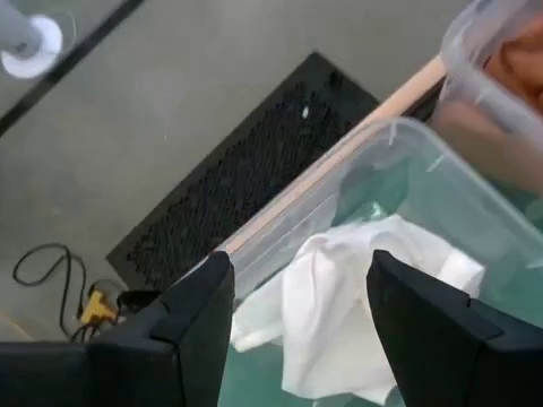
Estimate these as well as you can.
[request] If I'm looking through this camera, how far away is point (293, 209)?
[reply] 0.264m.
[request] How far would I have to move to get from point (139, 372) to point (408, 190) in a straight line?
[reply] 0.275m.
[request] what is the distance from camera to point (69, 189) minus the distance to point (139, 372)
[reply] 1.458m.
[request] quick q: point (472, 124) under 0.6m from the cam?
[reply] Yes.
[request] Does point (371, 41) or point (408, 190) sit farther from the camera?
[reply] Point (371, 41).
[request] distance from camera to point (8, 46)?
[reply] 1.570m.
